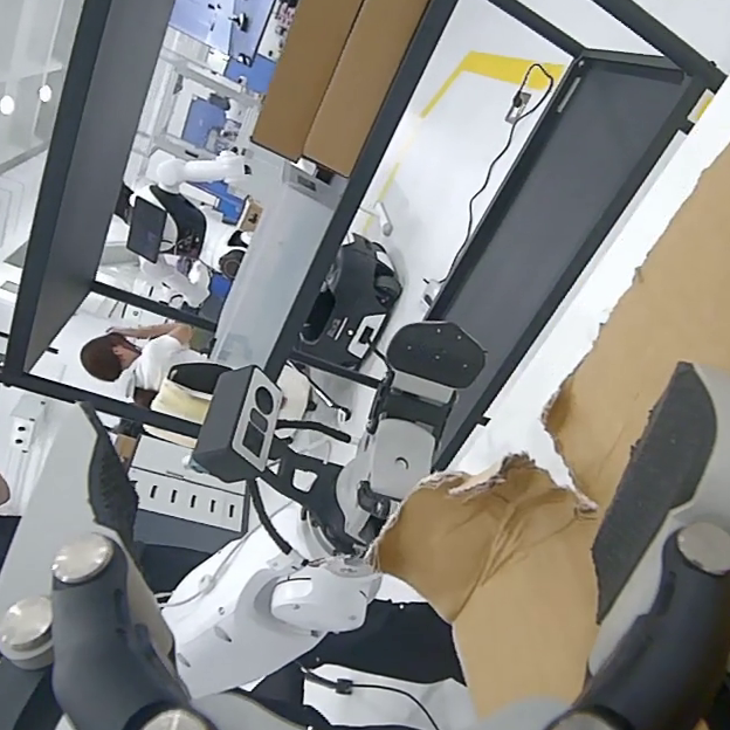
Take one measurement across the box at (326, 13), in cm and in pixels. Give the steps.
Real span ≈ 6.3 cm
Endpoints: (299, 3), (353, 23)
Span in the image = √((353 − 299)² + (23 − 3)²) = 58 px
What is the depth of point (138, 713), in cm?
6.3
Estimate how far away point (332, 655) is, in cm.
88.2
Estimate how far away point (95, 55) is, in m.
0.593
